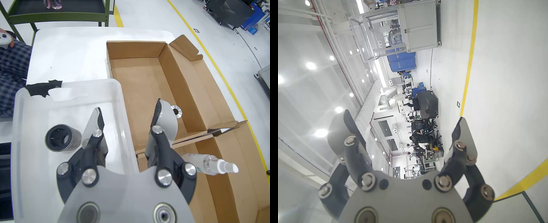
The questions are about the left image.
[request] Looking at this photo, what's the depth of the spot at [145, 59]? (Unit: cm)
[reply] 38.4 cm
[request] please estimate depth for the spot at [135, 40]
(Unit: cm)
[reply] 31.8 cm
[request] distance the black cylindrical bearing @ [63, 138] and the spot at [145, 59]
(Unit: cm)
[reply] 36.6 cm
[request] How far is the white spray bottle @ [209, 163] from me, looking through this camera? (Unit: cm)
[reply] 18.7 cm
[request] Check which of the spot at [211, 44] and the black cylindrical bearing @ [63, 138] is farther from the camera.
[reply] the spot at [211, 44]
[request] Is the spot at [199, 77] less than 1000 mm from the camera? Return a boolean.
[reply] true
